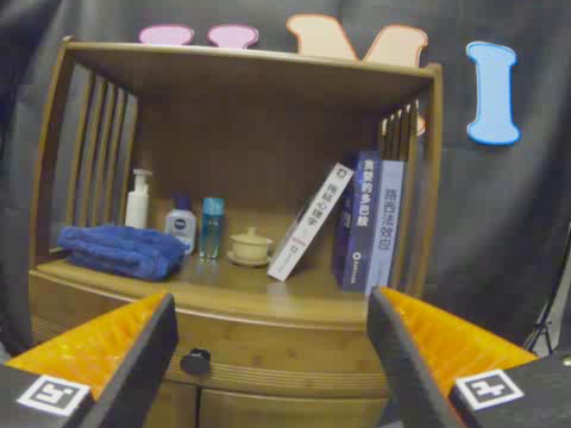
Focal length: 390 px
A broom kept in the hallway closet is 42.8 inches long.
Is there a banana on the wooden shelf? No
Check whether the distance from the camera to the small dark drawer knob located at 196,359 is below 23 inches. yes
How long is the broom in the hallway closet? The broom is 42.8 inches long.
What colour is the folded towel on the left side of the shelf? Blue
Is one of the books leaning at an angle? Yes, one is
